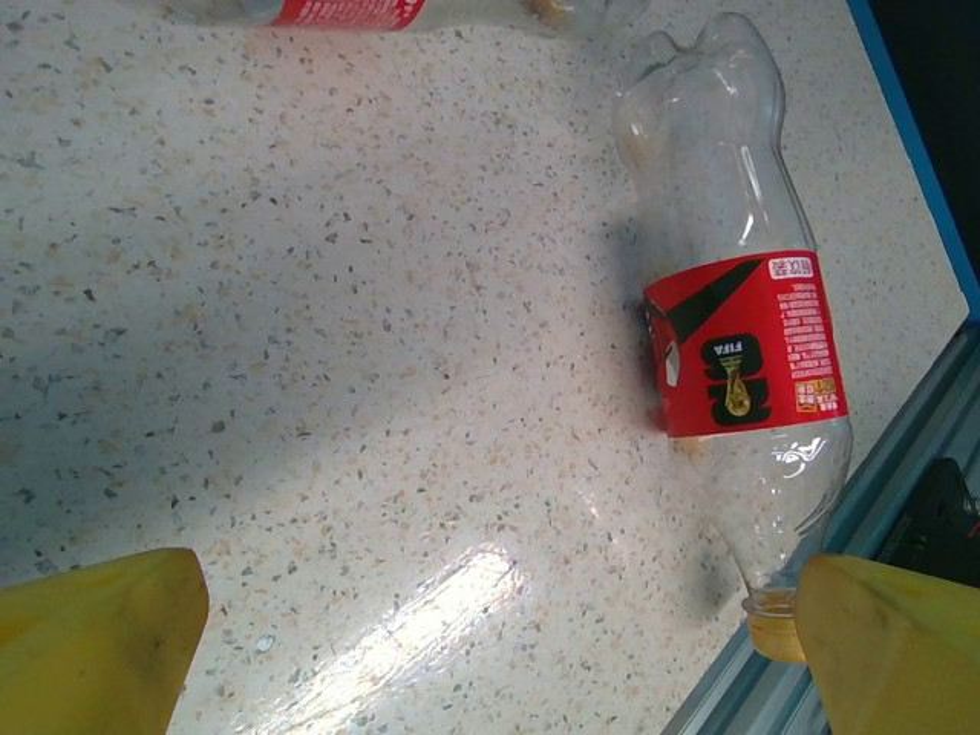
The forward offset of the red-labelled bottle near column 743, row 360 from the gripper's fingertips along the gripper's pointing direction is thirteen centimetres.
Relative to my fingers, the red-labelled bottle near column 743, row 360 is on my right.
